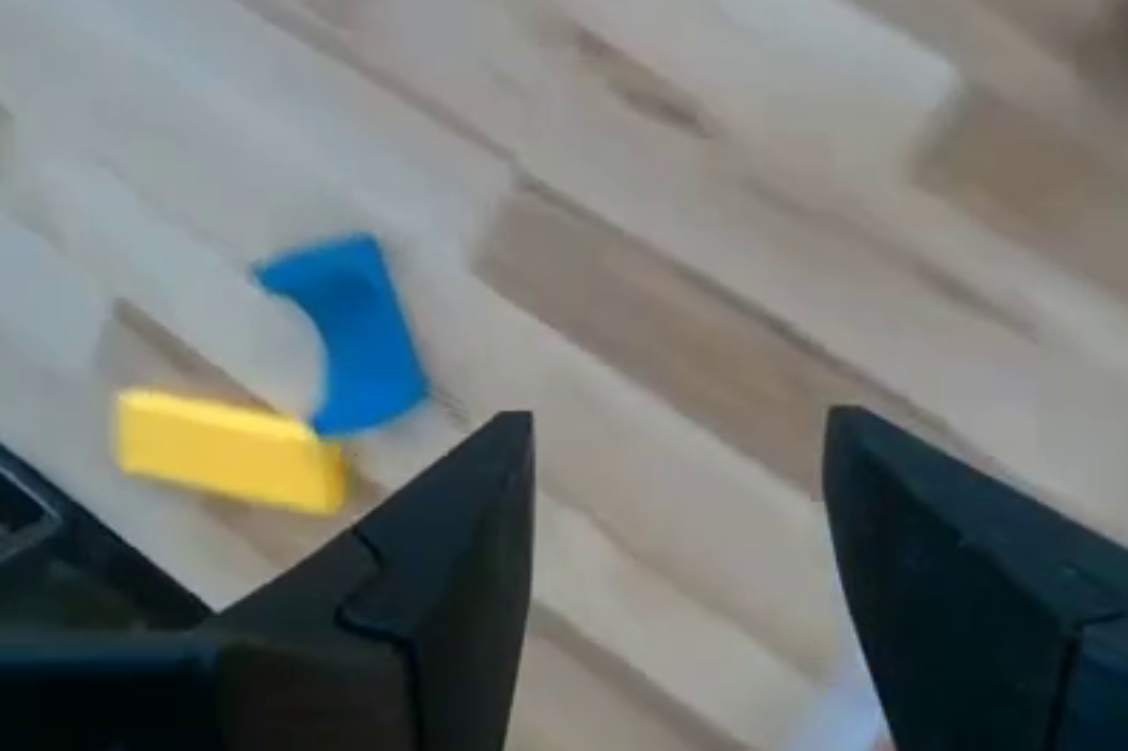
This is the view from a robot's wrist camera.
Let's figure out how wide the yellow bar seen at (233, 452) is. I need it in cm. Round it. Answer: Around 4 cm.
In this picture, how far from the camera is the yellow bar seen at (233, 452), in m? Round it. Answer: Around 0.33 m.
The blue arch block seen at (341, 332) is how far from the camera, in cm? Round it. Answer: Around 31 cm.
